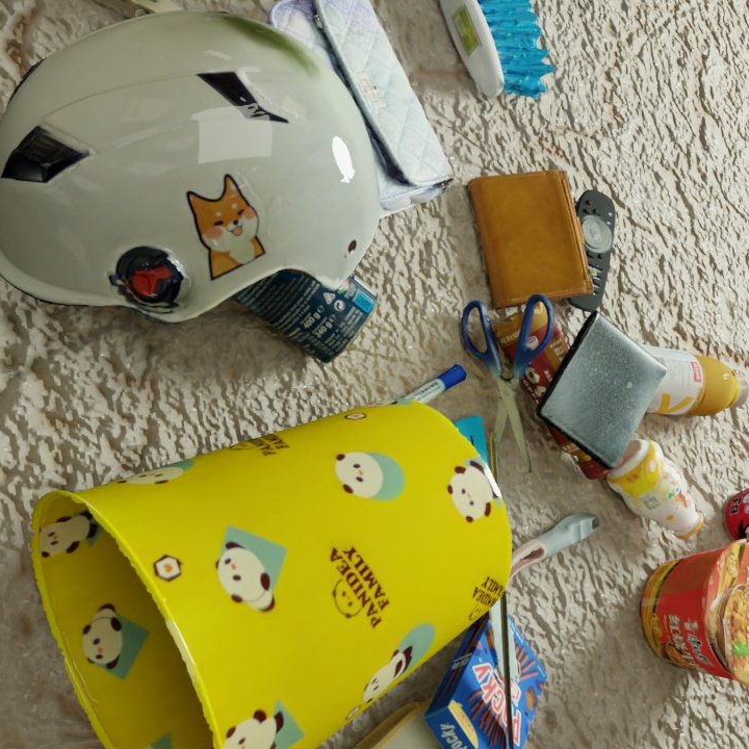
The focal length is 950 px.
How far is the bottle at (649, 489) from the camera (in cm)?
95.2
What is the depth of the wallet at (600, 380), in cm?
88.9
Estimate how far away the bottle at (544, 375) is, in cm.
91.3
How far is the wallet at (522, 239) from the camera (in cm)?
93.9
